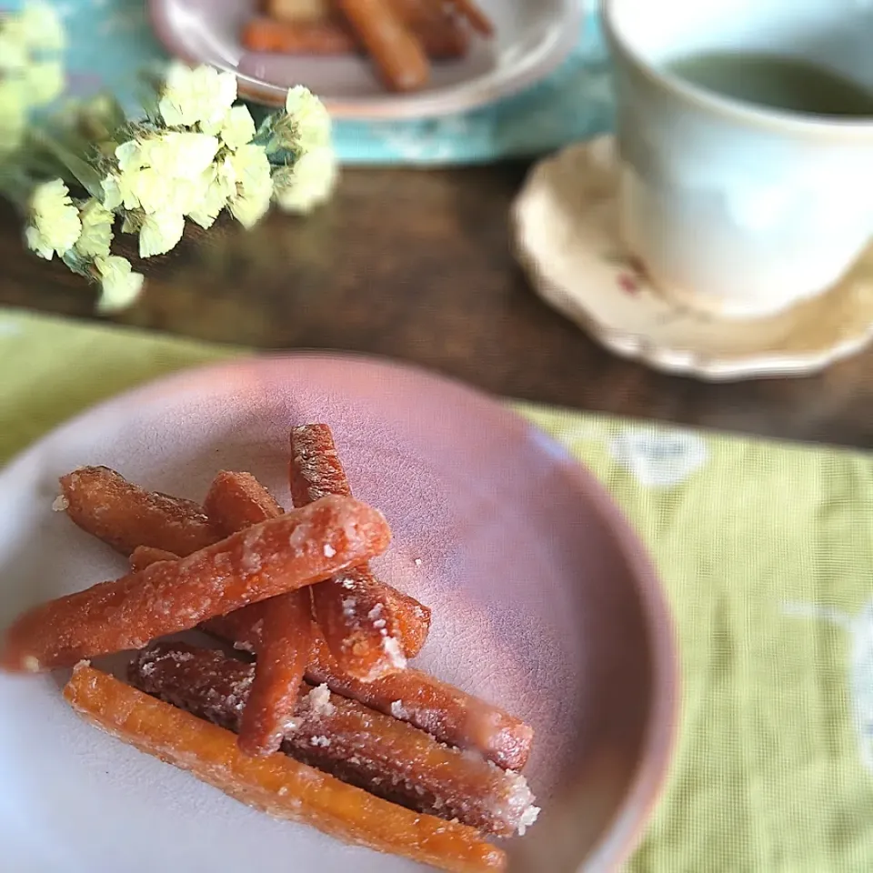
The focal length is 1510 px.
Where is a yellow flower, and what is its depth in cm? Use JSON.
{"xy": [248, 184], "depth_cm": 36.8}
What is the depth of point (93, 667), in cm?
42.4
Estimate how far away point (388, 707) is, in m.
0.428
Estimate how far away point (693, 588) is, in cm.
53.3
